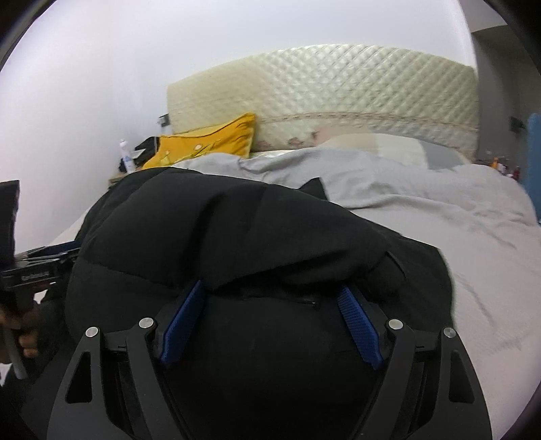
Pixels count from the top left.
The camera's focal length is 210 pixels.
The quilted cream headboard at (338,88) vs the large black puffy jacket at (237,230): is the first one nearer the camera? No.
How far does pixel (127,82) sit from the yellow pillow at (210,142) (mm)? Straight line: 1120 millimetres.
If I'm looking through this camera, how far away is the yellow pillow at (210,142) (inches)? The yellow pillow at (210,142) sits about 34.4 inches away.
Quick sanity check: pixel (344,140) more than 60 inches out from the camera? No.
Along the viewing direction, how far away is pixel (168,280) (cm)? Looks like 10.9 centimetres.
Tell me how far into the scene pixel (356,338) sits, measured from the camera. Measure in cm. About 8.1 centimetres from the camera.
